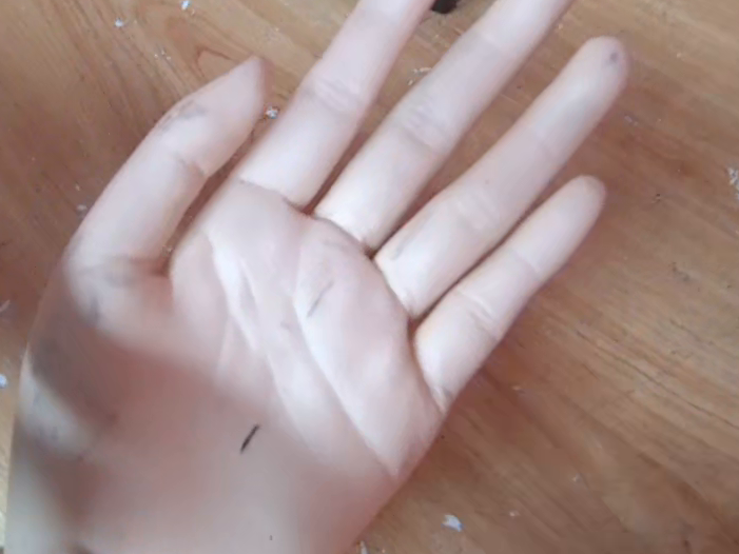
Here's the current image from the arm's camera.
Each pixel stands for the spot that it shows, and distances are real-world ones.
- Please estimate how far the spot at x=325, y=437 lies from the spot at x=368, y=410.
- 1.1 centimeters
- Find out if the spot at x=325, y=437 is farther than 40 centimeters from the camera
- no
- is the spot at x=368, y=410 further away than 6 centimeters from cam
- yes
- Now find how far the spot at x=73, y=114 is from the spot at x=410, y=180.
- 15.8 centimeters
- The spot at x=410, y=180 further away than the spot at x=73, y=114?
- no
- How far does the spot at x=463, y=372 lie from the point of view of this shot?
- 16.9 centimeters
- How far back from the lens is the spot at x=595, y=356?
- 22.4 centimeters
